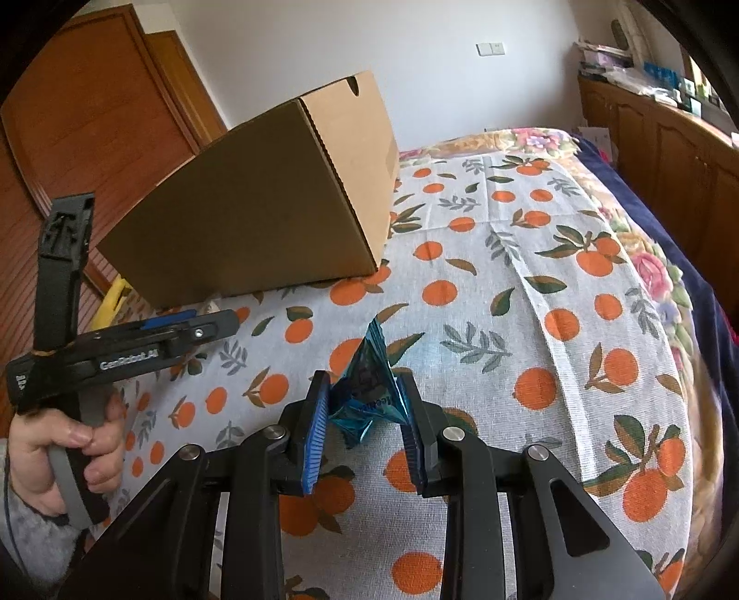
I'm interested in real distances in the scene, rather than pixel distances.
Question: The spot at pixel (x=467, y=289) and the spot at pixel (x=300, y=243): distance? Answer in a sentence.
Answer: My estimate is 10.8cm.

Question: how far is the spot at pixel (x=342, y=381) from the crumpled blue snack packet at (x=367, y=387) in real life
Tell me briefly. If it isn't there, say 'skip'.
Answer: Best guess: 1.2cm.

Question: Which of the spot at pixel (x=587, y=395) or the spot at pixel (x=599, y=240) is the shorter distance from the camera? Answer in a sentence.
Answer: Pretty sure it's the spot at pixel (x=587, y=395).

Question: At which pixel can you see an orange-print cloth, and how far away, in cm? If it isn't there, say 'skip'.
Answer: (x=531, y=286), 14.1cm

